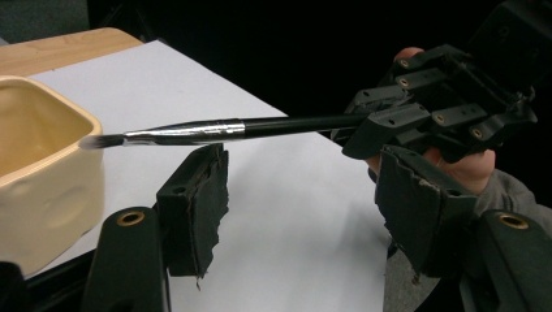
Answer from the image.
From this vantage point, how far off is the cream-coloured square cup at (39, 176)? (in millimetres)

158

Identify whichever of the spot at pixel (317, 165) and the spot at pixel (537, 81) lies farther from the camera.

spot at pixel (317, 165)

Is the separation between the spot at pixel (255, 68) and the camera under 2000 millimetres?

yes

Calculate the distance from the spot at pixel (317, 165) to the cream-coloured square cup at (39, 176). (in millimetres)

344

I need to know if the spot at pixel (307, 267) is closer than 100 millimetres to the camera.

no

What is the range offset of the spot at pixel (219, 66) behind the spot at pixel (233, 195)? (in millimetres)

839

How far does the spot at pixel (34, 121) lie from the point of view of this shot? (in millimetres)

218

